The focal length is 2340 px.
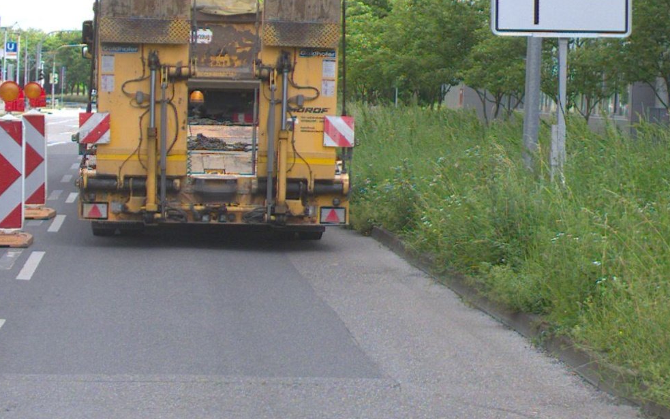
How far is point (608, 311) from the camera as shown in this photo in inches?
536

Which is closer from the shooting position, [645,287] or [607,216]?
[645,287]

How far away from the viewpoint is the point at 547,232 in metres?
16.2

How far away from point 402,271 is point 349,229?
5.19 meters

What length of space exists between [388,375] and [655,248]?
2122 millimetres

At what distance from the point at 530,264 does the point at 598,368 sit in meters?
3.31

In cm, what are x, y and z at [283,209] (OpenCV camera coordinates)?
(-48, 0, 2137)

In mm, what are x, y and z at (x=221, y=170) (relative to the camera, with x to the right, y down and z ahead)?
(-1052, -360, 21698)

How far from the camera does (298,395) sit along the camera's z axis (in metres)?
11.8

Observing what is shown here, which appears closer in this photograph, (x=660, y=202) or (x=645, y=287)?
(x=645, y=287)

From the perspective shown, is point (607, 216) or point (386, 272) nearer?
point (607, 216)

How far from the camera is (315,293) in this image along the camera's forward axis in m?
17.8

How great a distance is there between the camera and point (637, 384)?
11.5m

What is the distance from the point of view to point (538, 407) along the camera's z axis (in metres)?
11.5

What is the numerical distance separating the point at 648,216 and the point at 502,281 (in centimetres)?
184

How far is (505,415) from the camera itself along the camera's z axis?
11.3 m

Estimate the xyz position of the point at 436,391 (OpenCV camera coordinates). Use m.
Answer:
(0.53, 0.94, 12.20)

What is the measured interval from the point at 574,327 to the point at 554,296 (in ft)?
3.43

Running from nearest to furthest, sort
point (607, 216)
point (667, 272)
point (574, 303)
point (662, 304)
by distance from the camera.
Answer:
point (662, 304) → point (667, 272) → point (574, 303) → point (607, 216)

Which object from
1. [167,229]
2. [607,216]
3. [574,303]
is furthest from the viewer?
[167,229]

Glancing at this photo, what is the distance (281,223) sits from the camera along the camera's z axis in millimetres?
21459

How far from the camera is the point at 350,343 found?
47.0 ft

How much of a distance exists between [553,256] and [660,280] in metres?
2.34
